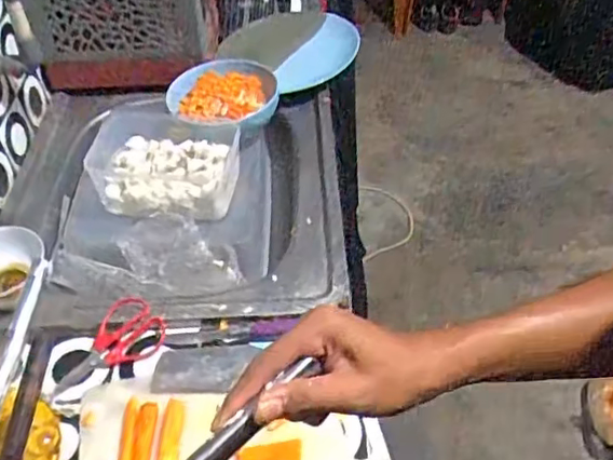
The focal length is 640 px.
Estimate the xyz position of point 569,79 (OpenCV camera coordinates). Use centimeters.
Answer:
(110.3, -63.2, 267.2)

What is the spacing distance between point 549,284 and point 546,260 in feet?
0.258

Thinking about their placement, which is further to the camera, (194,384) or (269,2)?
(269,2)

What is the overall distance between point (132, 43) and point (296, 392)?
36.66 inches

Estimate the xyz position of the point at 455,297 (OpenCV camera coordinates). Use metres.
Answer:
(0.503, 0.227, 2.144)

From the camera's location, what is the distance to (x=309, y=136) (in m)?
1.073

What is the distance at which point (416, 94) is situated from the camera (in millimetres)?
2572

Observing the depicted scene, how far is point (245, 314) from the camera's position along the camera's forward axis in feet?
2.686

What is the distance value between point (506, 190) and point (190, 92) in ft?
5.408

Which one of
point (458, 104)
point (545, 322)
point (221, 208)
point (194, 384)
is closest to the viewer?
point (545, 322)

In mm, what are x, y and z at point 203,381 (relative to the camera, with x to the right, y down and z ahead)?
(-122, 179, 752)

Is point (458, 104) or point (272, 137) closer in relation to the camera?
point (272, 137)

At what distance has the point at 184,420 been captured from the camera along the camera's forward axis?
72.6 centimetres

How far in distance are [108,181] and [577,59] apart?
2.316 m

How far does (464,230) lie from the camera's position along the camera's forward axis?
2.232 meters

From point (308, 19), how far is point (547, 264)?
3.829ft

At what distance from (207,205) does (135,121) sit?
184mm

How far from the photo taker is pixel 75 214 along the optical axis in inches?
34.27

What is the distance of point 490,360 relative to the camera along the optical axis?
0.417m

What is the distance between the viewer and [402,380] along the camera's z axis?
0.392m

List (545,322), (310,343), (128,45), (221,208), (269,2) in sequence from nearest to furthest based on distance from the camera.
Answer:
(310,343) < (545,322) < (221,208) < (128,45) < (269,2)

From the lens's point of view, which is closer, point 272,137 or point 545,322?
point 545,322

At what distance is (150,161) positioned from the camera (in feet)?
3.102
